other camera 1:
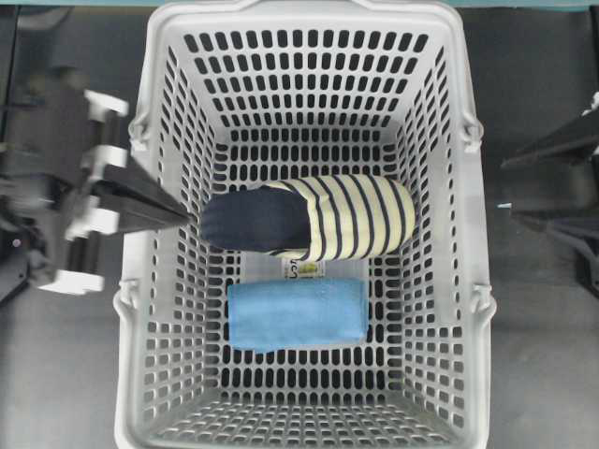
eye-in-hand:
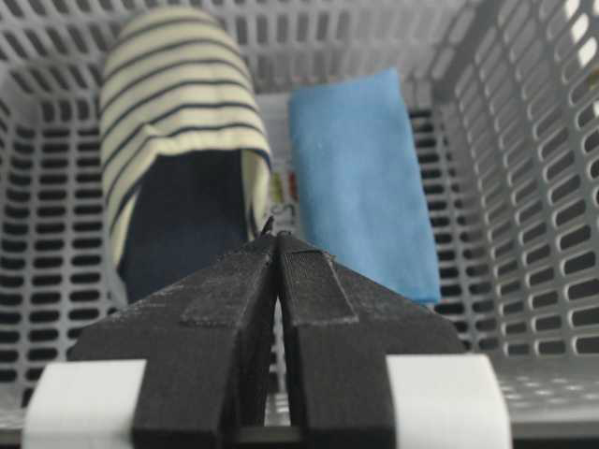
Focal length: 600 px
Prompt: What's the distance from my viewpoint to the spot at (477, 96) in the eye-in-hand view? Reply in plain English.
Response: It's roughly 49.4 cm from the lens.

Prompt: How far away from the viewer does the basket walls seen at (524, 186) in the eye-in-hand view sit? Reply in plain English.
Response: Depth: 42.9 cm.

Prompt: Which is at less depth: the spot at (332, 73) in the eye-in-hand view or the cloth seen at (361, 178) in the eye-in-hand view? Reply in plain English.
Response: the cloth seen at (361, 178) in the eye-in-hand view

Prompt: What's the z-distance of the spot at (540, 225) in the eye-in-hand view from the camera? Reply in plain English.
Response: The spot at (540, 225) in the eye-in-hand view sits about 41.2 cm away.

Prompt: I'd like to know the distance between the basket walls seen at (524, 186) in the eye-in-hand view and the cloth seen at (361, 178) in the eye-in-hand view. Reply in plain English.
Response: 12.6 cm

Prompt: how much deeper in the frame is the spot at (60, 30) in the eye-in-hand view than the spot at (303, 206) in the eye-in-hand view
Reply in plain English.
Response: by 6.3 cm

